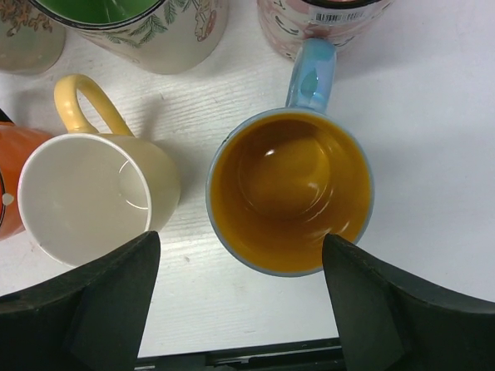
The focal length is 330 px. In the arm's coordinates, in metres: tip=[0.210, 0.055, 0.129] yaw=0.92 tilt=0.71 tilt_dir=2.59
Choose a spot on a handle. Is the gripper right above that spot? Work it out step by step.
Handle: pixel (312, 75)
Where the gripper would land: (255, 196)
Offset right in the image ≈ 0.033 m
Offset up in the image ≈ 0.078 m
Image right, in the arm's axes = (cos(yaw), sin(yaw)) = (cos(0.92), sin(0.92)) = (0.606, 0.796)
Image up, in the arm's axes = (-sin(yaw), cos(yaw)) = (-0.796, 0.606)
Move = offset right × image right + offset up × image up = 0.033 × (0.606, 0.796) + 0.078 × (-0.796, 0.606) = (-0.042, 0.074) m
Goal = tip + move = (0.210, 0.055) + (-0.042, 0.074) = (0.168, 0.129) m
Distance to move = √((-0.042)² + 0.074²) = 0.085 m
Lined up (within 0.02 m)? 0.085 ≥ 0.02, so no
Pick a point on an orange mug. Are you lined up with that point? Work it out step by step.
Orange mug: pixel (9, 145)
Where the gripper would land: (255, 196)
Offset right in the image ≈ -0.164 m
Offset up in the image ≈ 0.042 m
Image right, in the arm's axes = (cos(yaw), sin(yaw)) = (cos(0.92), sin(0.92)) = (0.606, 0.796)
Image up, in the arm's axes = (-sin(yaw), cos(yaw)) = (-0.796, 0.606)
Move = offset right × image right + offset up × image up = -0.164 × (0.606, 0.796) + 0.042 × (-0.796, 0.606) = (-0.133, -0.105) m
Goal = tip + move = (0.210, 0.055) + (-0.133, -0.105) = (0.077, -0.050) m
Distance to move = √((-0.133)² + (-0.105)²) = 0.169 m
Lined up (within 0.02 m)? 0.169 ≥ 0.02, so no
